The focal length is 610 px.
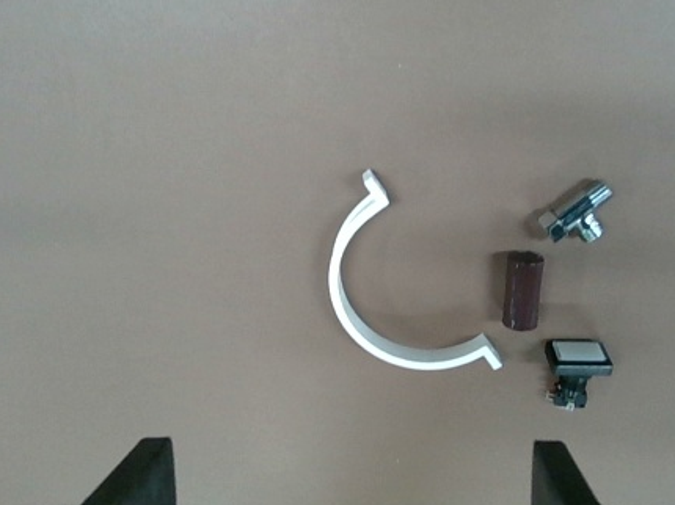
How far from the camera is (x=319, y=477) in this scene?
1.925 ft

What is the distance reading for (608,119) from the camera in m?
0.453

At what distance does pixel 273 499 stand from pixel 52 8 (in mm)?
466

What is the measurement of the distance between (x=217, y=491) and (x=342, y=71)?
16.24 inches

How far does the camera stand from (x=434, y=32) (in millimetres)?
442

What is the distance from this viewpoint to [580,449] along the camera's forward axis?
0.556m

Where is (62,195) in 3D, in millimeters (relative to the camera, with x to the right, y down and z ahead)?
(-221, -46, 509)

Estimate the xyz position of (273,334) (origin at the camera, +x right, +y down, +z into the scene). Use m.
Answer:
(-0.054, 0.072, 0.538)

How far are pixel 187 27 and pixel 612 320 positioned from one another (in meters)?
0.419

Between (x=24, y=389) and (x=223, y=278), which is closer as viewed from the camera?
(x=223, y=278)

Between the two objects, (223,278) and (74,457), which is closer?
(223,278)

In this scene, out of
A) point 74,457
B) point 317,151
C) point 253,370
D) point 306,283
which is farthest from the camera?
point 74,457

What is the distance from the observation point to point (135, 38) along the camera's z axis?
1.514 ft

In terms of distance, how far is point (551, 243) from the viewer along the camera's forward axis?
49.0cm

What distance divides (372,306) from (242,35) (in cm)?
24.0

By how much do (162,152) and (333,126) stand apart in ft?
0.449

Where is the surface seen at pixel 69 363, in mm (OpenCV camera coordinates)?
(-237, 98, 563)

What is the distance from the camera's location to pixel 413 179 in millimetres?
482

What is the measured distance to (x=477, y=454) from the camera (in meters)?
0.566

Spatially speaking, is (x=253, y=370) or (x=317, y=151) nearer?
(x=317, y=151)

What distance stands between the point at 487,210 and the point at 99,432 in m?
0.409

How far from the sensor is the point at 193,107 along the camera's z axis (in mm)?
476

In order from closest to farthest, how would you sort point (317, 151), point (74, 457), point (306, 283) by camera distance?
point (317, 151)
point (306, 283)
point (74, 457)
